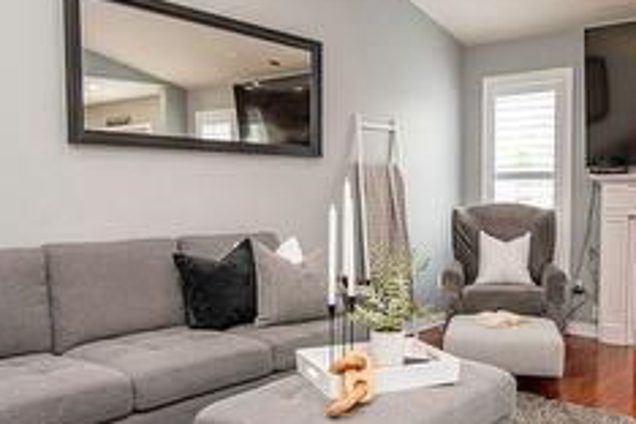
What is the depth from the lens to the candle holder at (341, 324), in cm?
225.1
